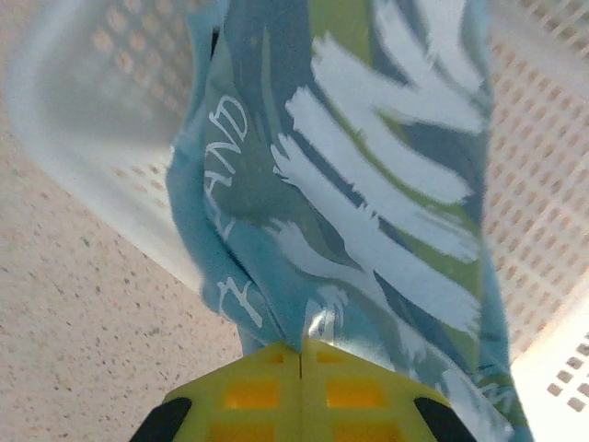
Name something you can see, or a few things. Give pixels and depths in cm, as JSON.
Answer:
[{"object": "basket", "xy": [83, 120], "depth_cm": 14.2}, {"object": "t-shirt", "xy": [368, 184], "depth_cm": 17.0}]

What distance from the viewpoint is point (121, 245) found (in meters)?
0.238

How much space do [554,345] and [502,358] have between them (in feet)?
0.236

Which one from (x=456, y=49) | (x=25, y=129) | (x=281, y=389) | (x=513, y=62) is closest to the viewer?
(x=281, y=389)

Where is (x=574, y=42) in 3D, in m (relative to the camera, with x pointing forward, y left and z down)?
(0.229, -0.179, -0.117)

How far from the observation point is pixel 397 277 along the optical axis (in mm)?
161

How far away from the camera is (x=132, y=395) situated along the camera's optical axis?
0.785ft

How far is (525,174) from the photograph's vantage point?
0.238 meters

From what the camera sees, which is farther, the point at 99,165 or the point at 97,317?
the point at 97,317

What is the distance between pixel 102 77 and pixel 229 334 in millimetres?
167

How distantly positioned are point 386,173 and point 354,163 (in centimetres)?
1.8

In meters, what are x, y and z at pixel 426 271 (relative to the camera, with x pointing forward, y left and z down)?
(0.165, -0.060, 0.021)

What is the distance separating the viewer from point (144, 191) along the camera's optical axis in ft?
0.477

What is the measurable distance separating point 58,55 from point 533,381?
12.50 inches

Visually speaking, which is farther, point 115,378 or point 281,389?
point 115,378

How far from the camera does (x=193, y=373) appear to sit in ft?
0.787

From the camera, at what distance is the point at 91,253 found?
238 mm

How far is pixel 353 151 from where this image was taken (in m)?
0.171
